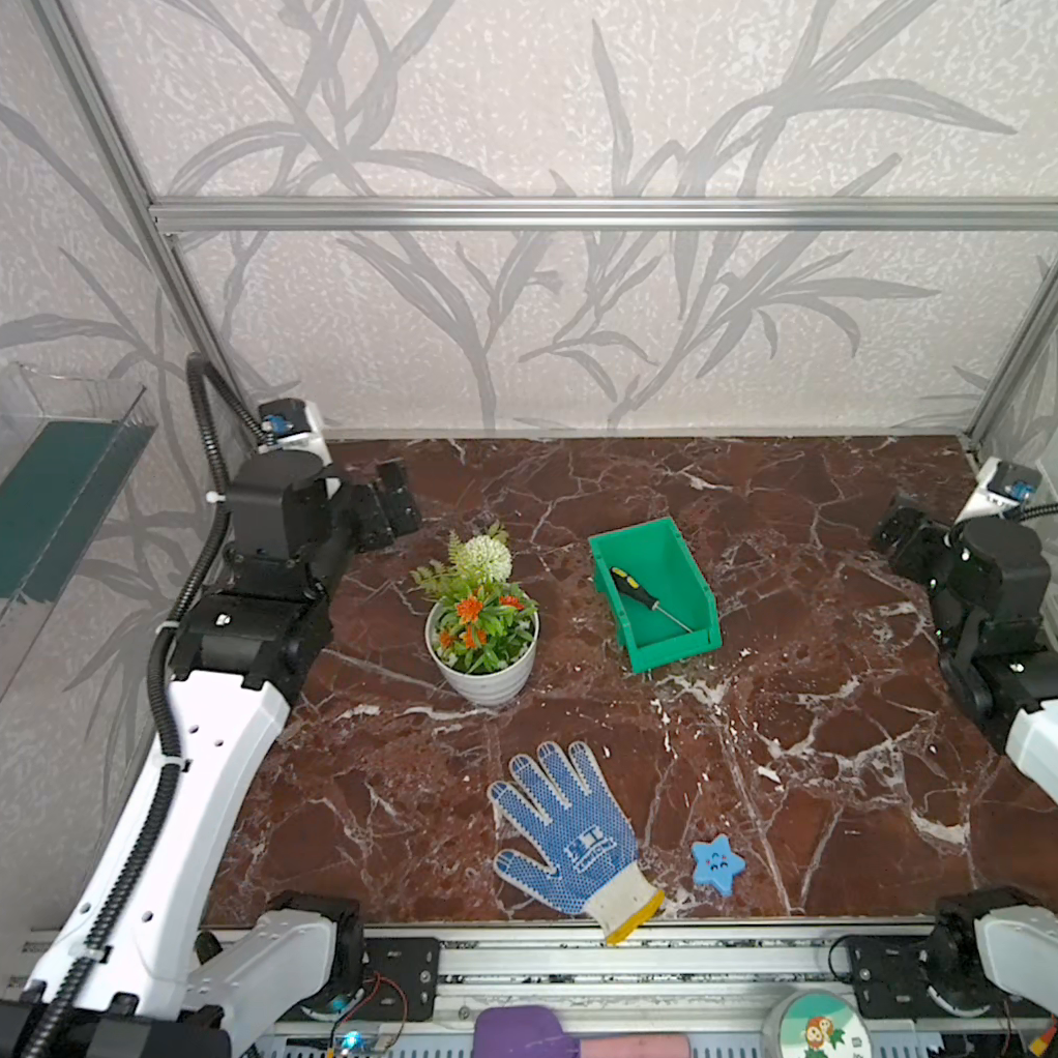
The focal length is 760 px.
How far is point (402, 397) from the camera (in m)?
1.224
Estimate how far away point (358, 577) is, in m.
1.068
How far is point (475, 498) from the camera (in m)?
1.163
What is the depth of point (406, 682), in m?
0.960
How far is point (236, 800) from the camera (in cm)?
46.5
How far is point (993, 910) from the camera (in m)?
0.653
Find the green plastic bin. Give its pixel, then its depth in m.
(652, 586), 1.053 m
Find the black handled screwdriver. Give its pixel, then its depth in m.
(629, 584), 1.029 m
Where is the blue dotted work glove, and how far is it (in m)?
(592, 869), 0.819 m
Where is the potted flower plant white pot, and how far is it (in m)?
(480, 629), 0.824 m
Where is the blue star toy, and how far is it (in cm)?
(717, 862), 81.1 cm
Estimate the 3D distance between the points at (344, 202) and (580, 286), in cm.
32.7
